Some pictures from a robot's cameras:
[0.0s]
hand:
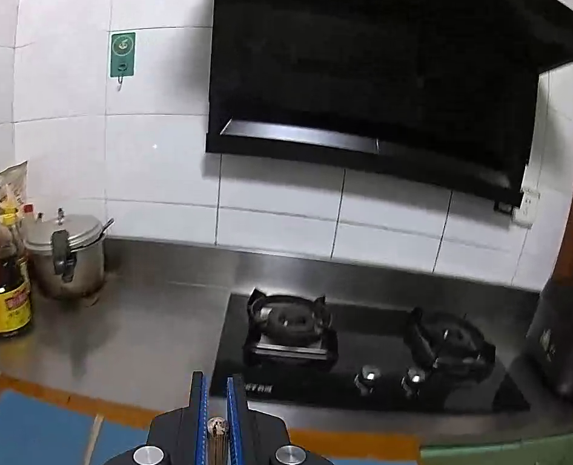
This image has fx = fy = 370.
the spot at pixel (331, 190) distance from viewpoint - 1009 millimetres
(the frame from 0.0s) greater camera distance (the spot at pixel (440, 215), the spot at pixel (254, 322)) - The spot at pixel (440, 215)
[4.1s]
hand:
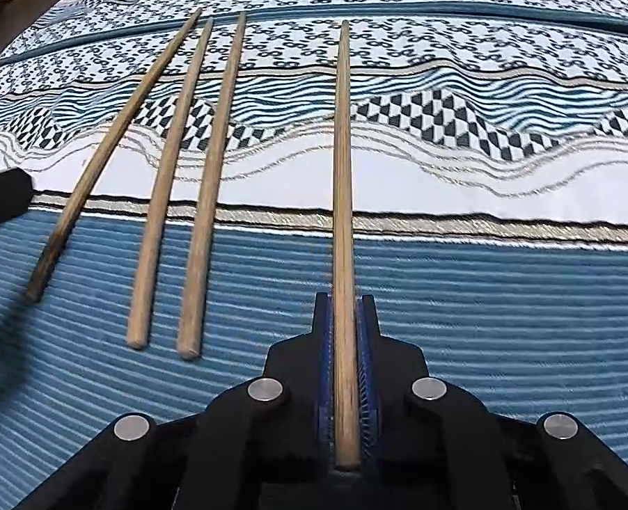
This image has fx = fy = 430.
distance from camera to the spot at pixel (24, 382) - 136 millimetres
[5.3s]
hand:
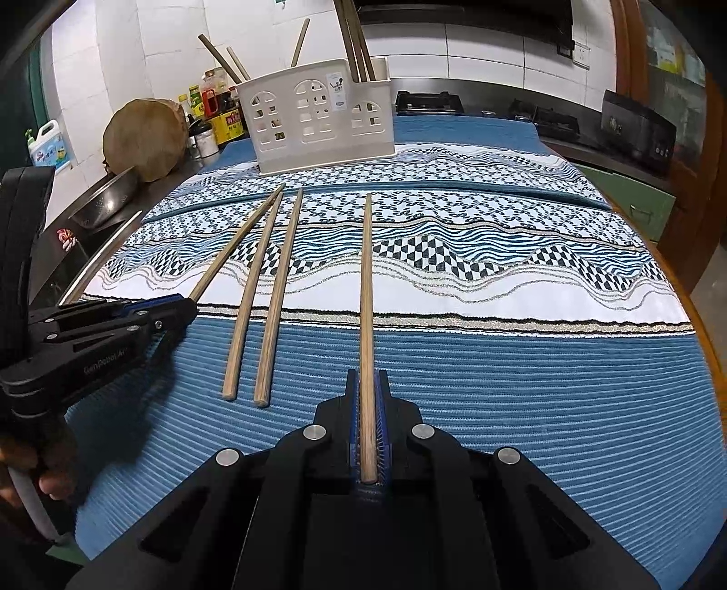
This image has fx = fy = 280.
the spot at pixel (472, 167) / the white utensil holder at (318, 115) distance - 198 millimetres
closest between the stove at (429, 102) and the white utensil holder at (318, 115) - The white utensil holder
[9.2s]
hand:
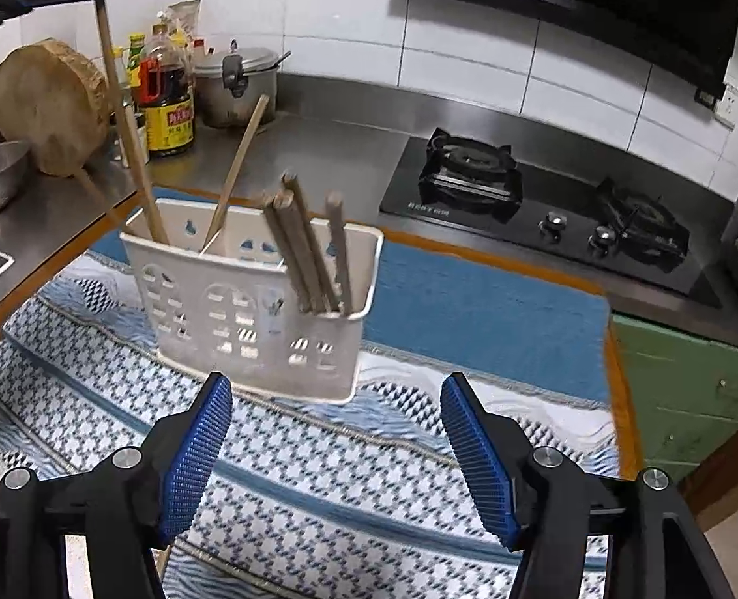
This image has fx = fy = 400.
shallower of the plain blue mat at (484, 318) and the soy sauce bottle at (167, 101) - The plain blue mat
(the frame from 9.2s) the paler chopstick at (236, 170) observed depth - 279 millimetres
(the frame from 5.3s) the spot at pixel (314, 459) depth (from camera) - 65 millimetres
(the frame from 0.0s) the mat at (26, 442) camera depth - 380 millimetres
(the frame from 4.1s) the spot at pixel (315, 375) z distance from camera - 83 millimetres
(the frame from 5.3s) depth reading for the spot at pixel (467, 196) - 238 millimetres
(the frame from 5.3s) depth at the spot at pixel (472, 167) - 286 millimetres
